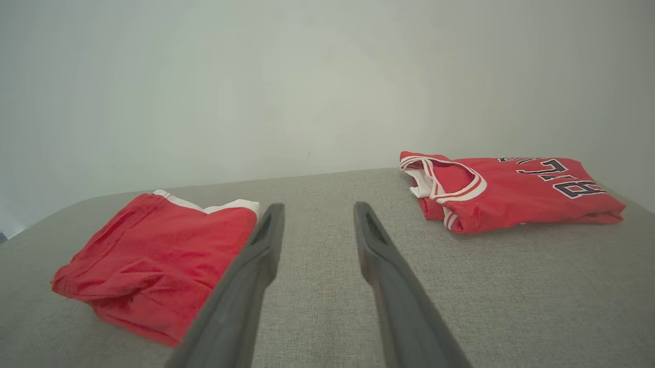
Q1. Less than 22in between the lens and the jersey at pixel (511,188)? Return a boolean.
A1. True

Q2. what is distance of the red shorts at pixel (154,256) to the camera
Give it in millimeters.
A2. I'd estimate 247mm.

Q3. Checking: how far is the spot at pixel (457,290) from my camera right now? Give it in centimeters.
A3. The depth is 21.8cm.

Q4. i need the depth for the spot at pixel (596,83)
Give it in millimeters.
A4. 511mm, roughly.

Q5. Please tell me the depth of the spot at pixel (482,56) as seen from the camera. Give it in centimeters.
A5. Its depth is about 51.4cm.

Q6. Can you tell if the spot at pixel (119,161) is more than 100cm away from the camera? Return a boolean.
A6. False

